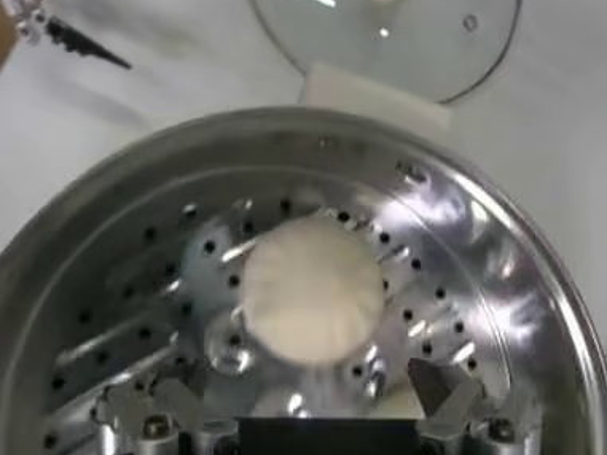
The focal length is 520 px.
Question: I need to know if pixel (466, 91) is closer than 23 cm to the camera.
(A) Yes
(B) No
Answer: B

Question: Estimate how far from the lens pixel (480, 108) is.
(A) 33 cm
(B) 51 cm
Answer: B

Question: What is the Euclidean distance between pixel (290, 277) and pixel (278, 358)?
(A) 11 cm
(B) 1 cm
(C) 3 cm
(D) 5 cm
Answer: D

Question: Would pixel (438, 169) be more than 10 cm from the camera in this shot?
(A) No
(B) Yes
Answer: B

